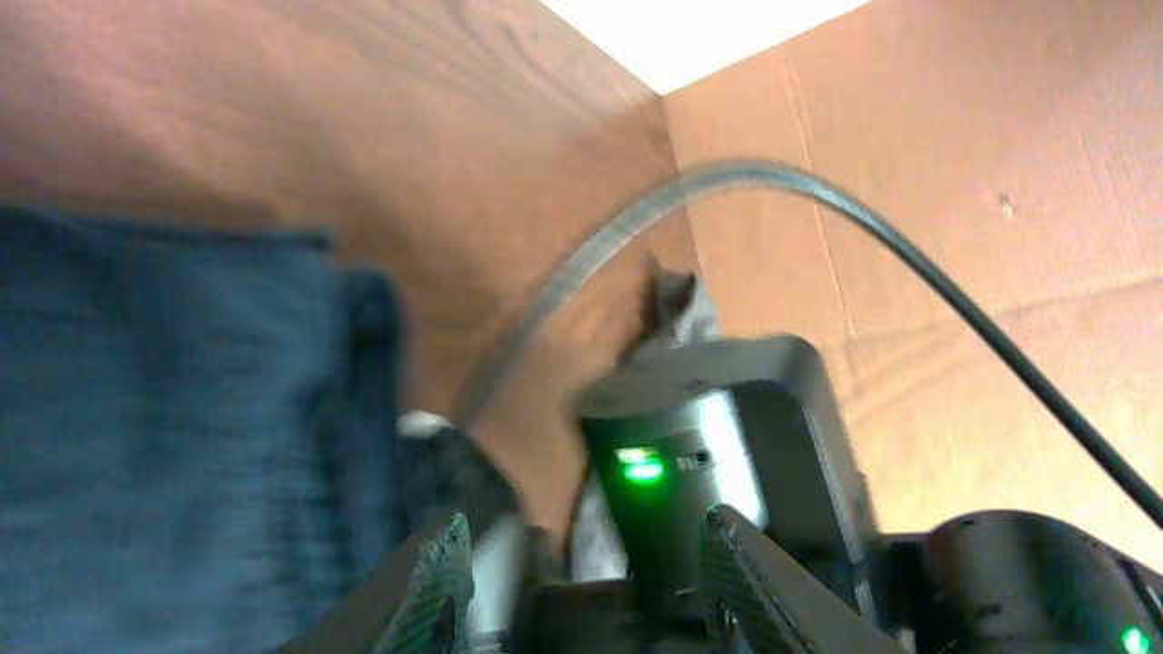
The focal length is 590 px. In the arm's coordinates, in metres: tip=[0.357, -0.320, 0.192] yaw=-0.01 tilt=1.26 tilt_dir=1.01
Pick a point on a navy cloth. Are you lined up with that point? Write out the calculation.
Navy cloth: pixel (204, 505)
Going straight down, the gripper lands at: (45, 579)
Offset right in the image ≈ 0.041 m
Offset up in the image ≈ 0.029 m
Image right, in the arm's axes = (cos(yaw), sin(yaw)) = (cos(-0.01), sin(-0.01)) = (1.000, -0.010)
Image up, in the arm's axes = (-sin(yaw), cos(yaw)) = (0.010, 1.000)
Move = offset right * image right + offset up * image up = 0.041 * (1.000, -0.010) + 0.029 * (0.010, 1.000) = (0.041, 0.029) m
New position = tip + move = (0.357, -0.320) + (0.041, 0.029) = (0.398, -0.291) m
Distance to move = sqrt(0.041^2 + 0.029^2) = 0.050 m
Lined up (within 0.02 m)? 0.050 >= 0.02, so no
